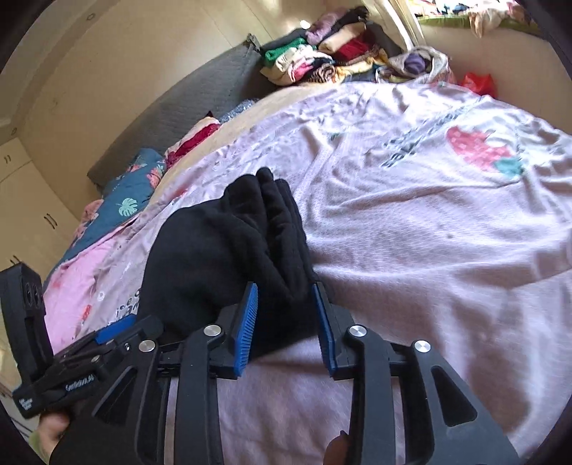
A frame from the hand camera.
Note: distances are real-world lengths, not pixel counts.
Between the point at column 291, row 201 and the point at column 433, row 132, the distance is 8.4 inches.
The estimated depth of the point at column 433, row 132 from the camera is 8.5 inches.
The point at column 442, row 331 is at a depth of 3.5 inches.
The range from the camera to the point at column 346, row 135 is 12.6 inches.
